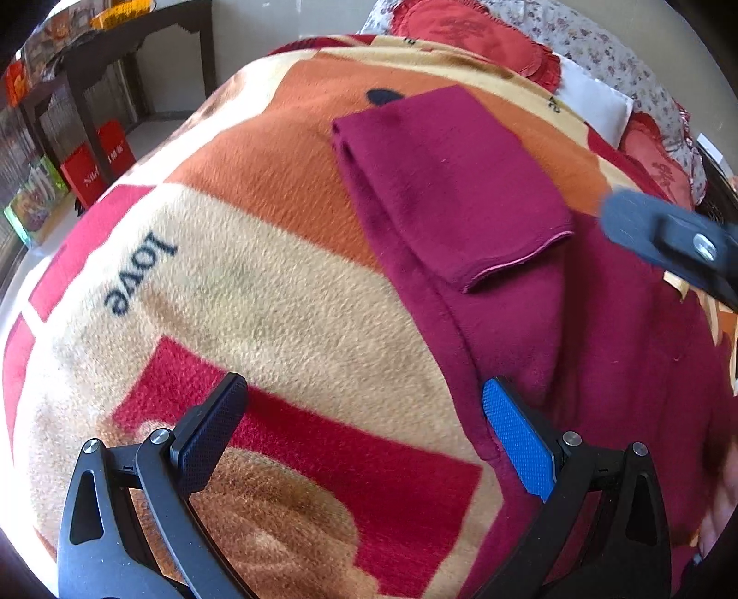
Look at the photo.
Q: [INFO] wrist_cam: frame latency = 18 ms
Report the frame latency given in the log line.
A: The frame latency is 18 ms.
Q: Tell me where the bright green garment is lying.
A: The garment lying on the patterned blanket is maroon, not bright green.
Q: Point <342, 349> — depth? Tell me briefly.
A: About 13.2 cm.
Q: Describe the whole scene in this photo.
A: A gripper with two black jaws and blue pads reaches over a bed covered by a patterned blanket in cream, orange and red. A maroon garment lies on the blanket, with part of it turned over on itself. Pillows with red and floral fabric are at the back, and a dark table stands in the upper left corner.
Q: How far from the camera would you say the blanket at <276, 276> is? Tell me briefly.
A: Its depth is about 13.8 cm.
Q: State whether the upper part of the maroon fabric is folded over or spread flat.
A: The upper part of the maroon fabric is folded over.
